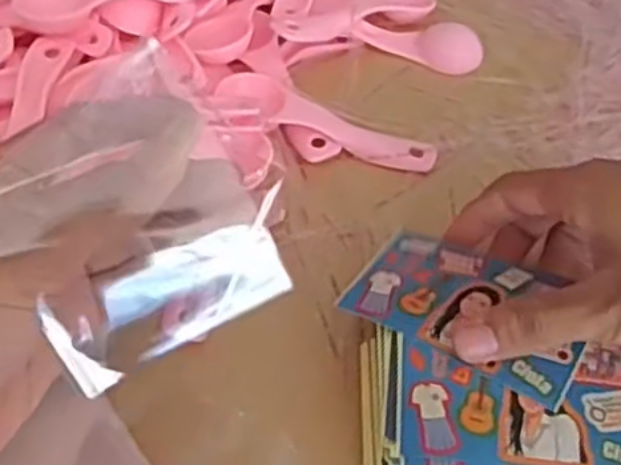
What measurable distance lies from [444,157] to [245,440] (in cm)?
17.6

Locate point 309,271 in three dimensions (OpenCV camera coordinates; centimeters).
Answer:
(-0.1, 1.7, 37.6)

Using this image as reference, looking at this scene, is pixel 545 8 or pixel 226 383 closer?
pixel 226 383

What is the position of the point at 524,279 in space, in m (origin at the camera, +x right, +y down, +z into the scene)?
(0.085, 0.019, 0.340)

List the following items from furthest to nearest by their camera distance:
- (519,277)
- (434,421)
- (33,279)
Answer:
(519,277)
(434,421)
(33,279)

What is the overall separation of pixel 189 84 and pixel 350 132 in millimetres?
82

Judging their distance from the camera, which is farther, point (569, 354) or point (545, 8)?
point (545, 8)

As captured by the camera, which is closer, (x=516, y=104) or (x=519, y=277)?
(x=519, y=277)

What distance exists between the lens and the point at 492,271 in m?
0.347

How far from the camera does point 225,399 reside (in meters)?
0.338

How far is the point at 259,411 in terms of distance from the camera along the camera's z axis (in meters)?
0.337

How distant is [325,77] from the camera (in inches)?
17.59

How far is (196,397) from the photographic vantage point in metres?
0.336

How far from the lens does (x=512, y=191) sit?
1.109 feet

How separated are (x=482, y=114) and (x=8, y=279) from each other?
0.272 m

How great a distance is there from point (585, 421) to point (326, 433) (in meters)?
0.097

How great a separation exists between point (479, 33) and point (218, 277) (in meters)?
0.281

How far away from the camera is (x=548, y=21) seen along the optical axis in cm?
48.1

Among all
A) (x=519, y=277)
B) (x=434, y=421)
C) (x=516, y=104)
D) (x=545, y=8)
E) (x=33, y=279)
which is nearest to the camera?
(x=33, y=279)

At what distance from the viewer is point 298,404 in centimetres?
34.1

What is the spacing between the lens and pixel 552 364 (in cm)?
31.4

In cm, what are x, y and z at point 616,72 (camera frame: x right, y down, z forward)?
(16.0, -8.4, 45.0)

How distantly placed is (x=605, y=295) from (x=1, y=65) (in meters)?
0.279
